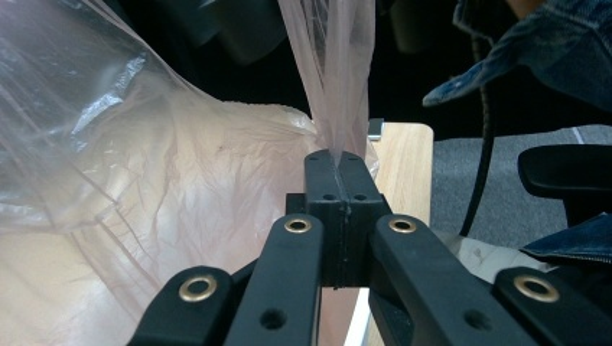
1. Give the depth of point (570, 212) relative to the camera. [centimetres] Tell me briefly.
From the viewpoint of this photo, point (570, 212) is 40.9 cm away.
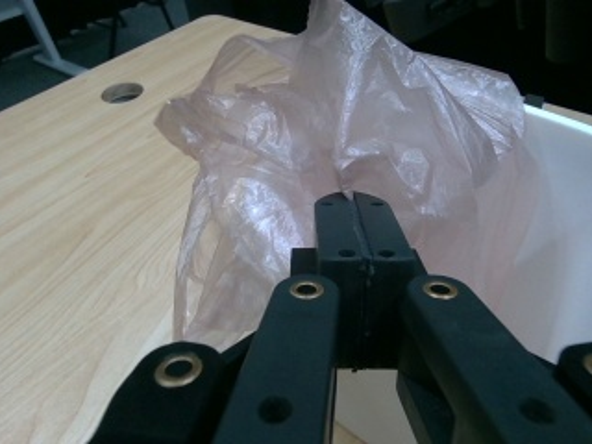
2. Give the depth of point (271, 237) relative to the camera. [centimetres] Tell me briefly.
From the viewpoint of this photo, point (271, 237) is 14.0 cm away.
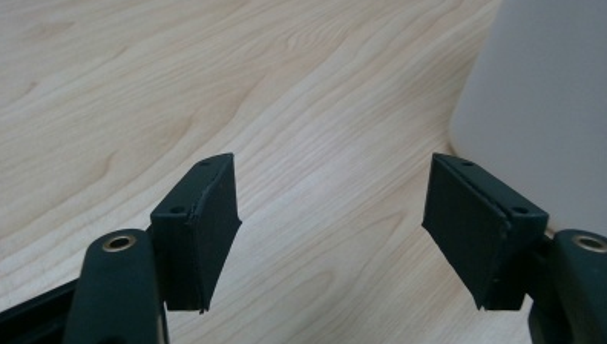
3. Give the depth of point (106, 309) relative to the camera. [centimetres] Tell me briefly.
From the viewpoint of this photo, point (106, 309) is 5.3 cm away.
